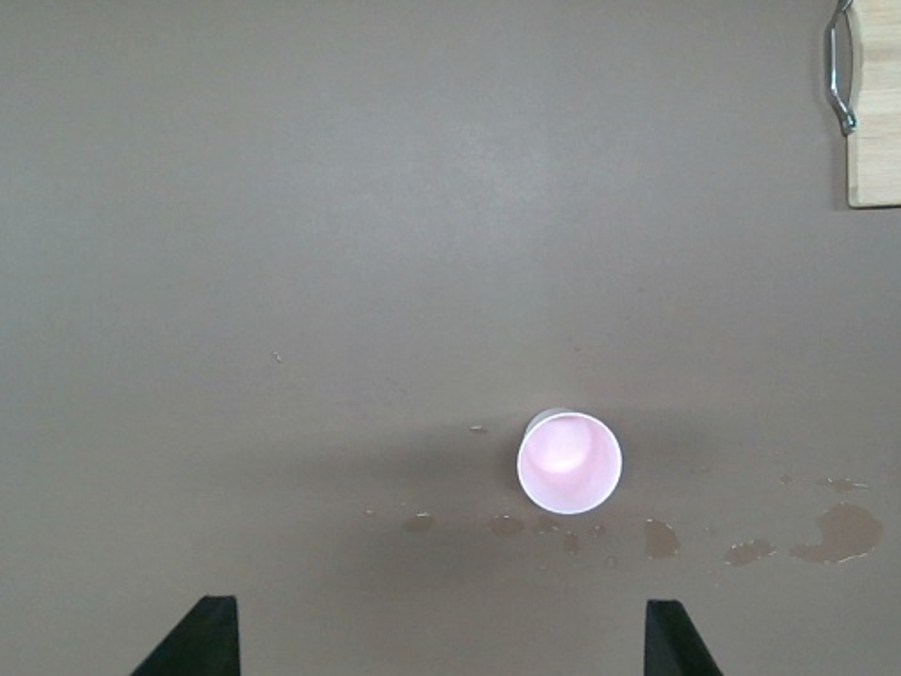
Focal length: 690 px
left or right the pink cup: right
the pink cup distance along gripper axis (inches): 16.3
